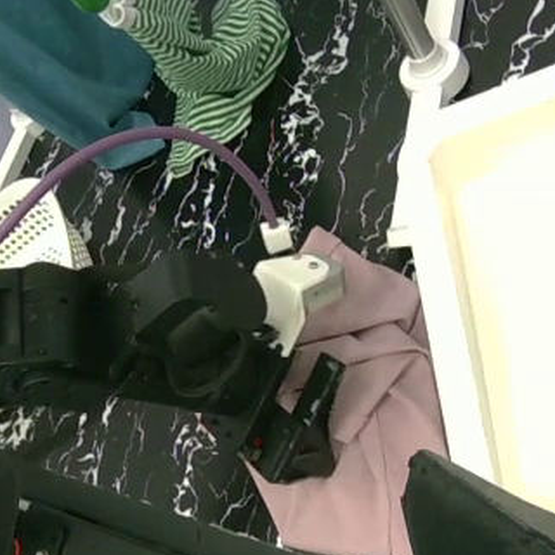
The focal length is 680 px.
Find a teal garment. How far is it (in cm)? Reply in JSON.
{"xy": [16, 37], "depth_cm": 69.3}
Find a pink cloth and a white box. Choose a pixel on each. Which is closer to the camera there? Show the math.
Pink cloth: at (347, 514), depth ~ 52.9 cm
White box: at (524, 172), depth ~ 29.4 cm
Depths: 29.4 < 52.9
Answer: white box
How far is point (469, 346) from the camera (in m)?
0.281
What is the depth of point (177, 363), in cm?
41.7
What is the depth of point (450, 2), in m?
0.642
